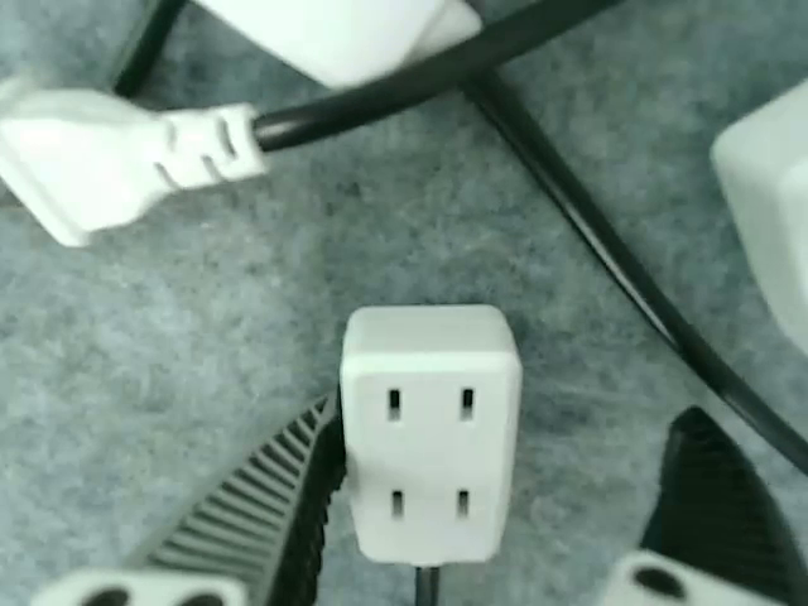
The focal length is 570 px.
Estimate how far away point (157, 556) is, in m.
0.08
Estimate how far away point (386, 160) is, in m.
0.10
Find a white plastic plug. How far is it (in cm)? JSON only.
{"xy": [431, 373], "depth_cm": 9.2}
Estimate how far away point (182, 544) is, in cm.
8.1
